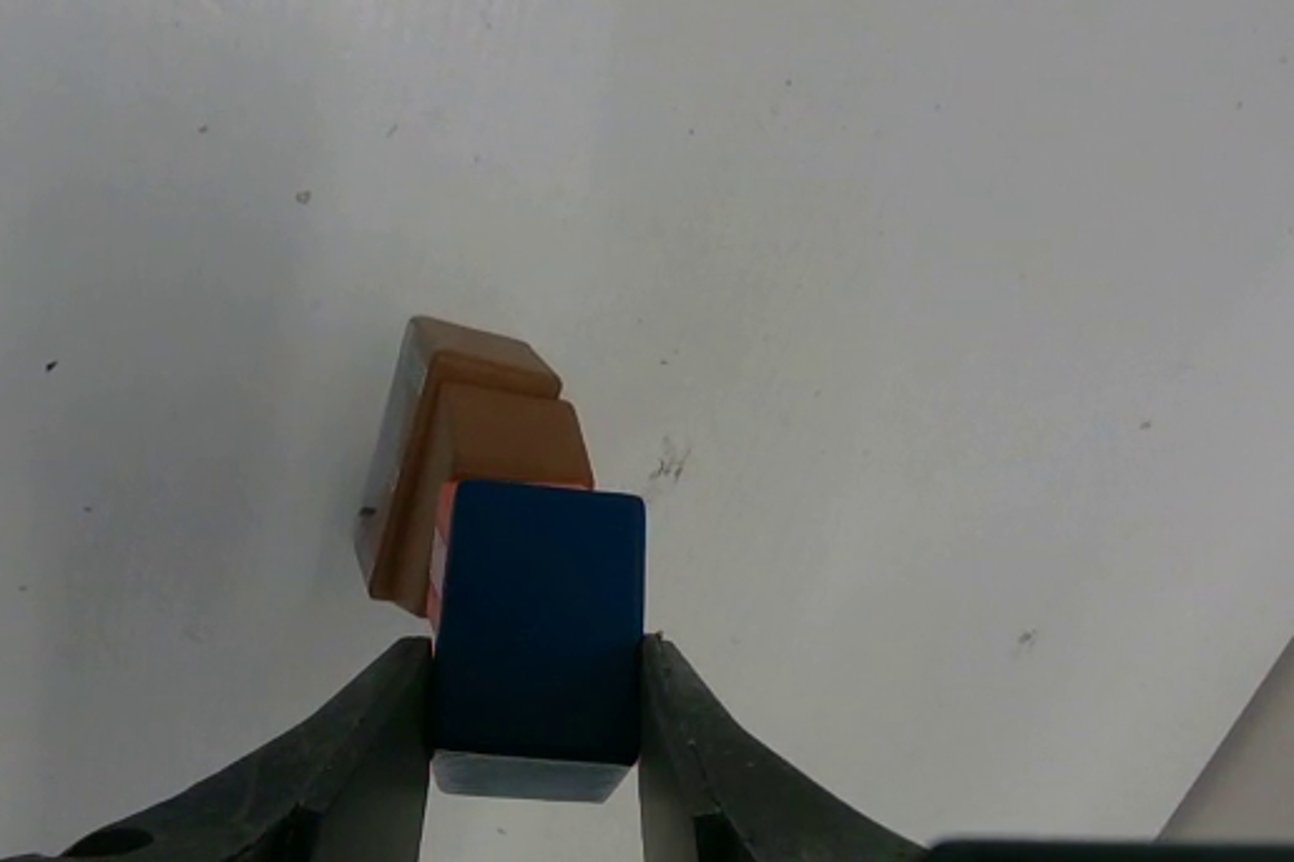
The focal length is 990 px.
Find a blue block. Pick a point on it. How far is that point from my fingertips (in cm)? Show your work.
Where the fingertips would meet: at (533, 660), depth ≈ 14.9 cm
Blue block: at (536, 654), depth ≈ 13.9 cm
Forward = object depth - fingertip depth = 13.9 - 14.9 = -1.0 cm
Right of the fingertips ≈ 0.1 cm
Down from the fingertips ≈ -0.2 cm
Distance = √(forward² + right² + down²) = √((-1.0)² + 0.1² + (-0.2)²) = 1.0 cm
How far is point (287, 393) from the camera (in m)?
0.225
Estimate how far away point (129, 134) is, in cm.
19.1
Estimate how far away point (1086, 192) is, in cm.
26.9
